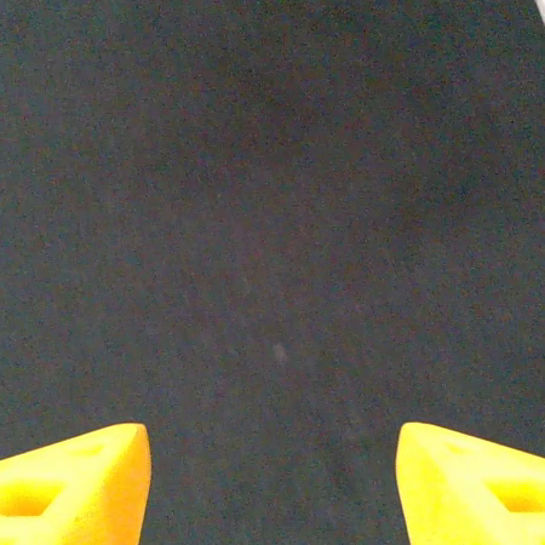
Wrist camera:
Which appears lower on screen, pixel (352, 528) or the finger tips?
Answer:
pixel (352, 528)
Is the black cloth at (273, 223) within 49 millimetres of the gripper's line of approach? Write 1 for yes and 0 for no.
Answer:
1
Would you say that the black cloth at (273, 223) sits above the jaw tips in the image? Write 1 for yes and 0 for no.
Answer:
1
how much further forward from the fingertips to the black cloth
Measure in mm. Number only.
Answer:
71
